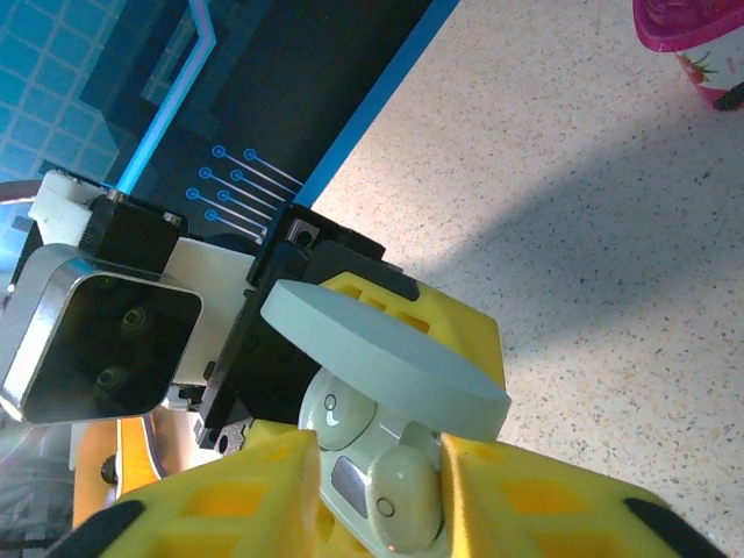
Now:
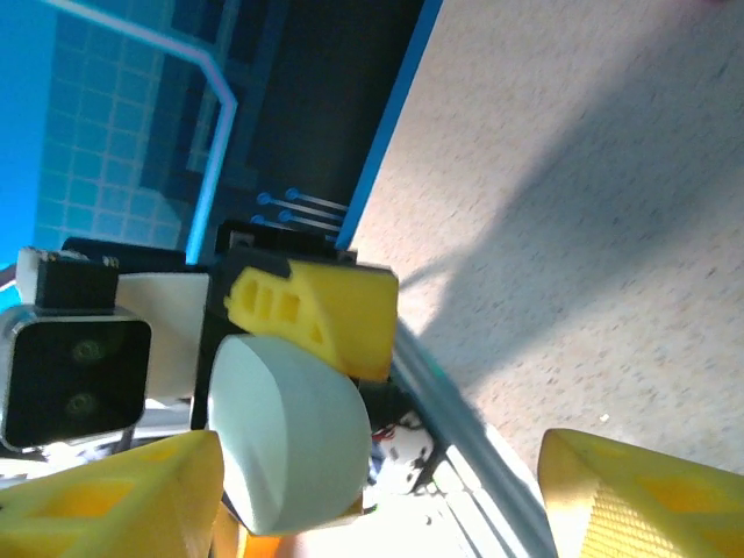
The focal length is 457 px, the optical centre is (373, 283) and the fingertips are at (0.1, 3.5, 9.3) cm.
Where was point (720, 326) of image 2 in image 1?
[657, 399]
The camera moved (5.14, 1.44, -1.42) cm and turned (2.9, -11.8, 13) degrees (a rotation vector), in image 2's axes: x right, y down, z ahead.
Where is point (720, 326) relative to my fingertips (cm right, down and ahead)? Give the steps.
Match in image 1: (657, 399)
Lens distortion: small
With the camera's turn undone = (657, 399) rotated by (-2.9, 11.8, -13) degrees = (841, 355)
Disparity in x = 841 - 720 = 121 px
Pixels from centre = 841 - 373 = 468 px
Depth = (focal length × move right - pixels from centre × move ahead) / disparity = (457 × 5.14 - 468 × (-1.42)) / 121 = (2348.98 - (-664.56)) / 121 = 3013.54 / 121 = 24.9 cm
Right of the camera ≈ 19.1 cm
Down from the camera ≈ 2.4 cm
From the fingertips = (right, down, depth) - fingertips = (19.1, 2.4, 24.9) - (0.1, 3.5, 9.3) = (19.0, -1.1, 15.6) cm
If I closed now, would that point be between the fingertips? no
